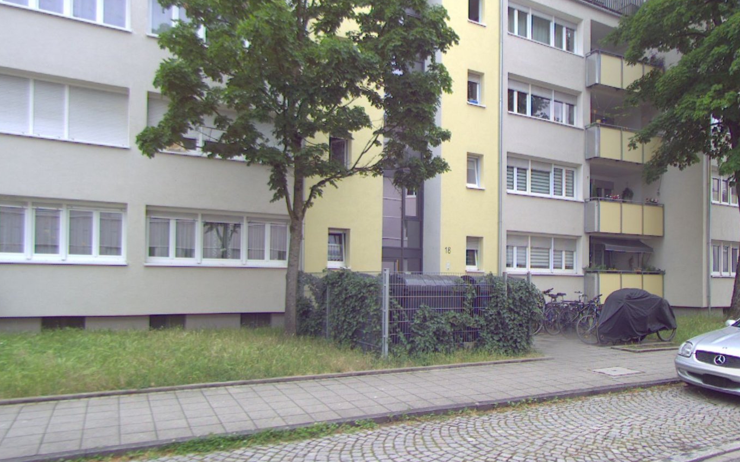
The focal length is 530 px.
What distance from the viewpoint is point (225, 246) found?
1513cm

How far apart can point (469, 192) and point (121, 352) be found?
1287 cm

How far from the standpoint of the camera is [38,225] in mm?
13489

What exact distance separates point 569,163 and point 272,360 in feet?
54.1

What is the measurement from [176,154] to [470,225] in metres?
9.31

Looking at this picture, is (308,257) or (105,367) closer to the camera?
(105,367)

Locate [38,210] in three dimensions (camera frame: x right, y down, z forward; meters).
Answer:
(-7.78, -0.42, 13.55)

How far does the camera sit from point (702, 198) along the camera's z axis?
19739mm

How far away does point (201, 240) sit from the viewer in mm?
15030

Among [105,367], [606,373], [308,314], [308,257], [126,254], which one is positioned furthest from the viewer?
[308,257]

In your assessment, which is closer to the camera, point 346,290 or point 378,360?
point 378,360

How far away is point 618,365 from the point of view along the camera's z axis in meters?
8.41

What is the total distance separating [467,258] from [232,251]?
797cm

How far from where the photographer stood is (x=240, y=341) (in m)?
8.55

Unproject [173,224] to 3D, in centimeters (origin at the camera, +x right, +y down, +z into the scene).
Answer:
(-512, -15, 1469)

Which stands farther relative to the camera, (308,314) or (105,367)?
(308,314)

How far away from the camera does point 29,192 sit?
13142 millimetres

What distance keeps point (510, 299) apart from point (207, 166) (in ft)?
29.1

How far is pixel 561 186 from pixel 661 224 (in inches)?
186

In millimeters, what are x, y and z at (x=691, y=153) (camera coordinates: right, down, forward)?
(11299, -2661, 18006)

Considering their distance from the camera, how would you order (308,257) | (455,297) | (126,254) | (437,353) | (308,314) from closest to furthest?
(437,353) < (455,297) < (308,314) < (126,254) < (308,257)

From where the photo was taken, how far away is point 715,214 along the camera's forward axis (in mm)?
20062

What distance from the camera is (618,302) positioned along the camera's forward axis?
11.3m
